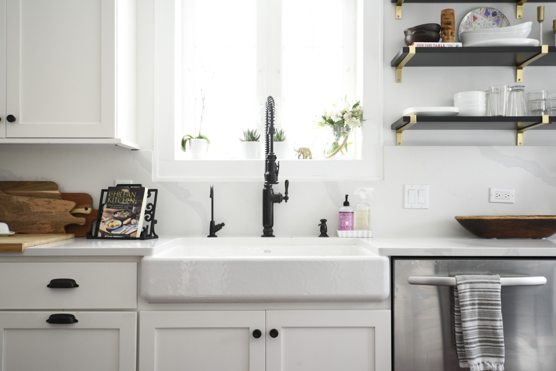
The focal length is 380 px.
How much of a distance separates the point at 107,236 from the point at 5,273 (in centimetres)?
41

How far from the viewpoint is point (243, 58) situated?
2152 millimetres

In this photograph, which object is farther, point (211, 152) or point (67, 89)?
point (211, 152)

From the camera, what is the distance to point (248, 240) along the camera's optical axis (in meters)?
1.81

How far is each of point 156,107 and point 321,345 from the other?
1.39 meters

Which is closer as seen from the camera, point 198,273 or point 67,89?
point 198,273

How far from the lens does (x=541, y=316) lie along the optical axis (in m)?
1.37

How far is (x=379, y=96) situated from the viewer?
1.98 metres

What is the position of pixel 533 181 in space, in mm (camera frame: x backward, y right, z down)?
(-1944, 1305, -23)

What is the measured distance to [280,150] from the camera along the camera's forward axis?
2014mm

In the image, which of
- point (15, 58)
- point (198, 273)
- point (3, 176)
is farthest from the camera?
point (3, 176)

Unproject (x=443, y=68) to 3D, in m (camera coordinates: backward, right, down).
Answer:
(-1.98, 0.86, -0.61)

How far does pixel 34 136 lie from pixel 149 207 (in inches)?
22.7

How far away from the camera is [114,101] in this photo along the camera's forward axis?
1652 millimetres

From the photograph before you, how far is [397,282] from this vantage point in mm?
1393

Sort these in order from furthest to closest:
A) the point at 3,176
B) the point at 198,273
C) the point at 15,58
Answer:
1. the point at 3,176
2. the point at 15,58
3. the point at 198,273

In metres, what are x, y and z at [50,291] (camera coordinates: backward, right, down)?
(-1.38, -0.83, 0.39)

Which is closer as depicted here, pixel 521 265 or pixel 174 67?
pixel 521 265

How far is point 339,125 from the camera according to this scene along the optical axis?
1.94 meters

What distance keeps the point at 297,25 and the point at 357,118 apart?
69 cm

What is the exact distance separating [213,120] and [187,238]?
706mm

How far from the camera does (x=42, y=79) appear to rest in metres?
1.64

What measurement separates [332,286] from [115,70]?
1283 mm
